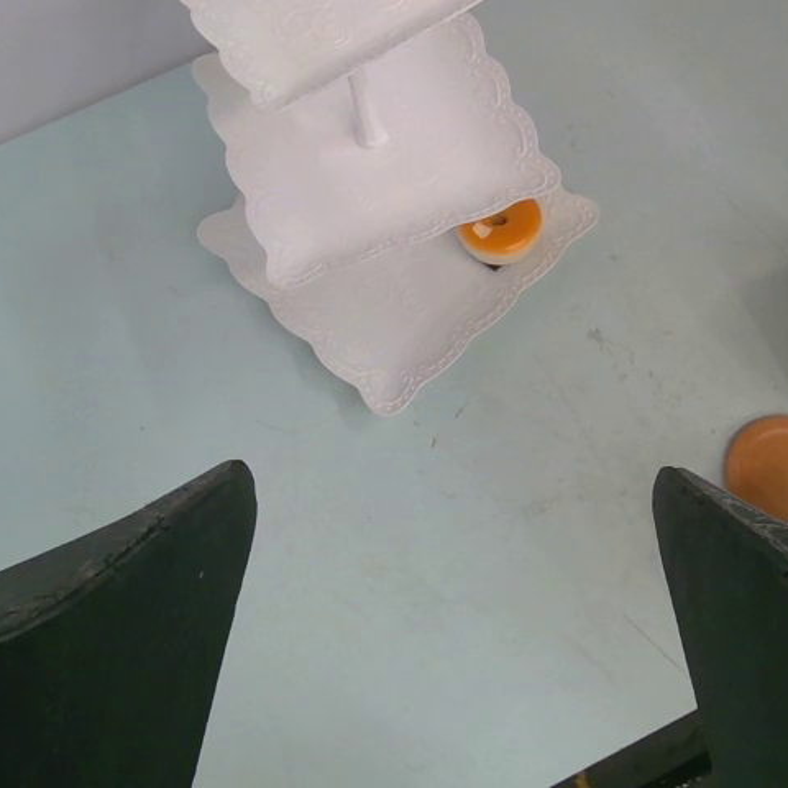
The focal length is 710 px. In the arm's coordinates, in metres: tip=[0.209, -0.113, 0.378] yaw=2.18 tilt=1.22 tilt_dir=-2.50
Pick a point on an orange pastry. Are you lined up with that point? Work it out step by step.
Orange pastry: at (498, 238)
Where the gripper would land if lowered vertically: (500, 592)
Error right in the image ~ 0.006 m
Error up in the image ~ 0.264 m
Image right, in the arm's axes = (cos(yaw), sin(yaw)) = (cos(2.18), sin(2.18)) = (-0.572, 0.820)
Image up, in the arm's axes = (-sin(yaw), cos(yaw)) = (-0.820, -0.572)
Move = error right * image right + error up * image up = 0.006 * (-0.572, 0.820) + 0.264 * (-0.820, -0.572) = (-0.220, -0.146) m
Target = tip + move = (0.209, -0.113) + (-0.220, -0.146) = (-0.011, -0.259) m
Length of the move = sqrt((-0.220)**2 + (-0.146)**2) = 0.264 m
Lined up (within 0.02 m)? 0.264 >= 0.02, so no
